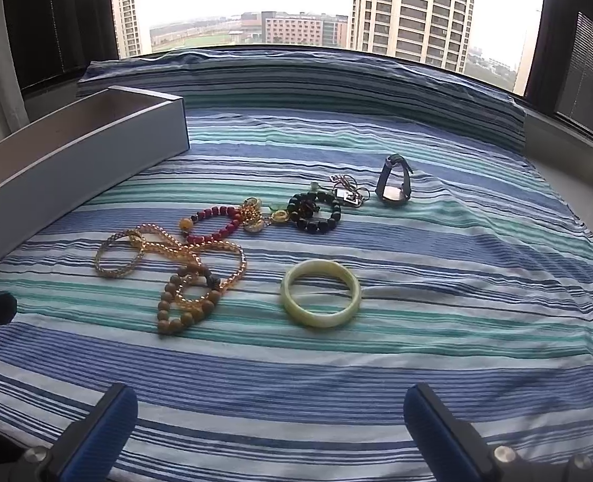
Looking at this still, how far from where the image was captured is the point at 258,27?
0.77 meters

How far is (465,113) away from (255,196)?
24.15 inches

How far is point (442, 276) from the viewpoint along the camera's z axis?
13.66 inches

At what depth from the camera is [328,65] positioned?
680 millimetres

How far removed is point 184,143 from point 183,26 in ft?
1.74

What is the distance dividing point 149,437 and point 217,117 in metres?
0.64

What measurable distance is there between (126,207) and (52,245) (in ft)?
0.39

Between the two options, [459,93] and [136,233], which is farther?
[459,93]

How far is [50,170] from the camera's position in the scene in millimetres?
353

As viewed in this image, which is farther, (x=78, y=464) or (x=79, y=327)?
(x=79, y=327)

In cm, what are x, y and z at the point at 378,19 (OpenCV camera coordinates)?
(23.8, -62.9, 73.4)

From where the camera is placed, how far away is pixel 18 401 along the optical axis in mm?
191

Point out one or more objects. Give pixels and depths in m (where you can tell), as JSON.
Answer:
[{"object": "long white box", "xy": [64, 173], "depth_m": 0.373}, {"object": "pale green bangle", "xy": [320, 291]}, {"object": "dark watch", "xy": [396, 179]}, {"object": "striped cushion", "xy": [301, 78], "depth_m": 0.697}]

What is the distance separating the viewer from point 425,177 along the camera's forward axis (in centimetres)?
50.5

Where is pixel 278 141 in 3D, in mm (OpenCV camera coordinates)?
(-30, -183, 575)

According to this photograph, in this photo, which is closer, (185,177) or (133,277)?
(133,277)

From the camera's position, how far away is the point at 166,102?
473mm

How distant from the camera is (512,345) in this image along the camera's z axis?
0.909 feet
